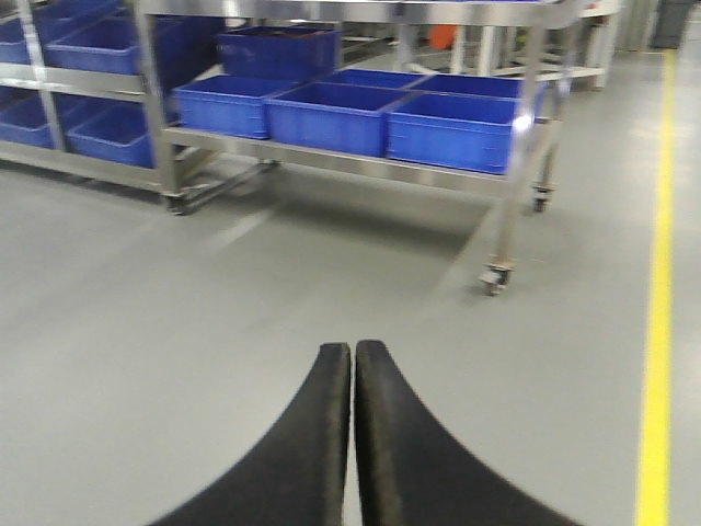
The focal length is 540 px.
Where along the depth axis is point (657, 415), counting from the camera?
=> 1.3 m
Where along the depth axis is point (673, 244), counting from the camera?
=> 2.1 m
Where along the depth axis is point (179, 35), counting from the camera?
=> 2.3 m
